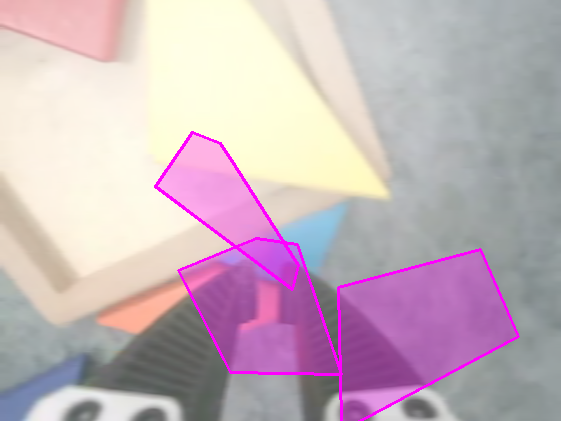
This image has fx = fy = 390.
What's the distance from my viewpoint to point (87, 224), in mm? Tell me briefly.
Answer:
Point (87, 224) sits about 131 mm away.
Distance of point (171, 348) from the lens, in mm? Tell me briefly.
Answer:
It's 87 mm away.
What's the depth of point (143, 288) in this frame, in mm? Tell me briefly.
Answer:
Close to 131 mm.
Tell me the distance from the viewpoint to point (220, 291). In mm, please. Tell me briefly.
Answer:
Around 112 mm.
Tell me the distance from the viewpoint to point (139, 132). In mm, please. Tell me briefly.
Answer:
Close to 121 mm.
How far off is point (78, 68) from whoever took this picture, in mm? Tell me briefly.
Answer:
Depth: 114 mm.
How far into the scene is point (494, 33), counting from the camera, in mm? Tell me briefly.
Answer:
Approximately 121 mm.
